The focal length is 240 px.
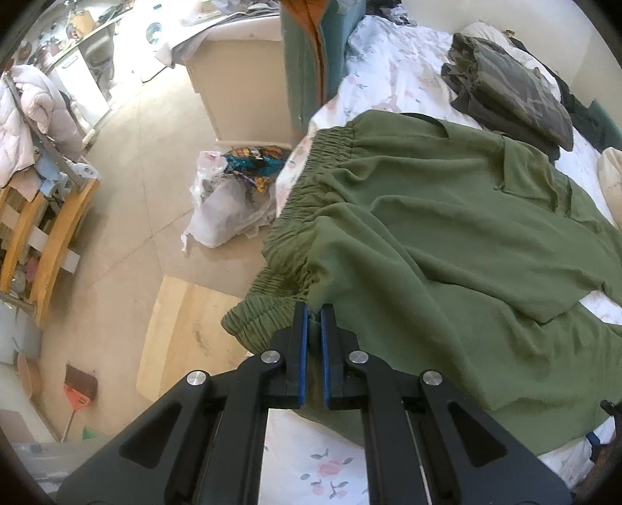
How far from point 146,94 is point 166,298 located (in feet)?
6.036

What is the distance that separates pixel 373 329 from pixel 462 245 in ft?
0.500

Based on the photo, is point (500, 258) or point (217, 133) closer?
point (500, 258)

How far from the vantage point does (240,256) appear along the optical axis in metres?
0.719

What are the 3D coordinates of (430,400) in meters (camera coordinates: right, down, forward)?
(0.034, 0.043, 0.053)

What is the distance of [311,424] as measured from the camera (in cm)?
16.3

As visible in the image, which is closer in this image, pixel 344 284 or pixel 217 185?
pixel 344 284

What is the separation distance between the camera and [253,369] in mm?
69

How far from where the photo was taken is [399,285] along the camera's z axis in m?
0.144

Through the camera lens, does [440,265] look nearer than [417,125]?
Yes

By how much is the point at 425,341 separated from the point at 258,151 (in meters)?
0.657

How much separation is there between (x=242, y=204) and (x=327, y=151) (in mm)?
489

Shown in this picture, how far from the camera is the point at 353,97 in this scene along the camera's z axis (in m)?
0.299

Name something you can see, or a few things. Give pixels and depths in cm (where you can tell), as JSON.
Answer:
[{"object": "floor", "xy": [147, 163], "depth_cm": 92.8}, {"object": "elastic waistband", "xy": [299, 267]}, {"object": "green pants", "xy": [446, 248], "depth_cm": 21.9}, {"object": "bed", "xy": [311, 466]}, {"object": "folded camouflage garment", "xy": [509, 97]}]

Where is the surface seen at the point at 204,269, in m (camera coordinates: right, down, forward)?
(-0.341, 0.061, 0.708)

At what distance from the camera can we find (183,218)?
0.785 metres

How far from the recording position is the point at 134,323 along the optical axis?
63.6cm

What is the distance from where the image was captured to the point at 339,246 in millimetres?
145
